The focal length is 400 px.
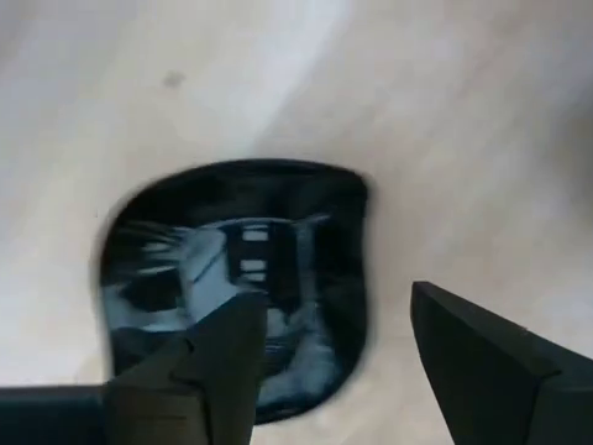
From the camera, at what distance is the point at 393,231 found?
5.36 inches

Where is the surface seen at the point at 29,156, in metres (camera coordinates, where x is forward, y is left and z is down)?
(0.149, 0.100, -0.025)

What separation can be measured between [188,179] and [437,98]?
0.087m

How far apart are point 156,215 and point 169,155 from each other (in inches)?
0.87

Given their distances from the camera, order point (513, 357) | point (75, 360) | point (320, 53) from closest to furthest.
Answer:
point (513, 357), point (320, 53), point (75, 360)

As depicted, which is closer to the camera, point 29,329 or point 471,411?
point 471,411

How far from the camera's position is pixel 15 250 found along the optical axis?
0.511ft

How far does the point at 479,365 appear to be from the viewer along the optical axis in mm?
72

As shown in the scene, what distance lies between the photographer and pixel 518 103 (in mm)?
125

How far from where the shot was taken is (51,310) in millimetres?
158

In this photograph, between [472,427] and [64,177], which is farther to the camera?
[64,177]

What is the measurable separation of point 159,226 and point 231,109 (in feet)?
0.158

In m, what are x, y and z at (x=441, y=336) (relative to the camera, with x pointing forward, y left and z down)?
(0.086, -0.031, 0.025)

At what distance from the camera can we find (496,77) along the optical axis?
0.125 metres

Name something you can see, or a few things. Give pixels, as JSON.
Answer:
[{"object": "mini plate", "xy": [234, 291]}]

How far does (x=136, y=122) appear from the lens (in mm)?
142

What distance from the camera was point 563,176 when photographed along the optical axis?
0.127 m

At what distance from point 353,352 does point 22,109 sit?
0.493 feet
